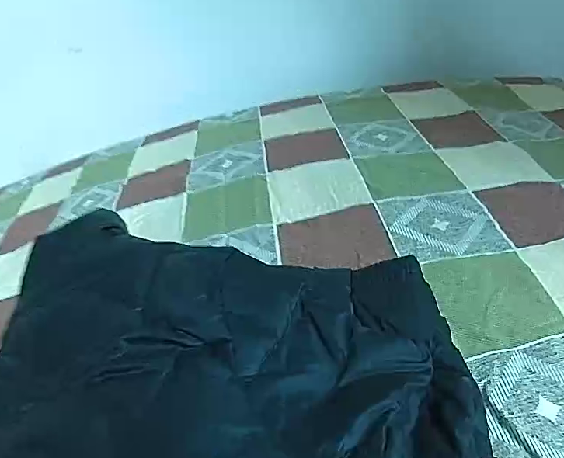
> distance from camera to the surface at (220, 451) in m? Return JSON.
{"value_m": 0.159}
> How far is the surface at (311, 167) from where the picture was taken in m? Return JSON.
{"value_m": 0.559}
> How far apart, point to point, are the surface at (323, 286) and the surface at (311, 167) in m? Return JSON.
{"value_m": 0.322}
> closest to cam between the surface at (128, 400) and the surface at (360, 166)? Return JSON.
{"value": "surface at (128, 400)"}
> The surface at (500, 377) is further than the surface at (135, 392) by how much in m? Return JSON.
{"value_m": 0.070}
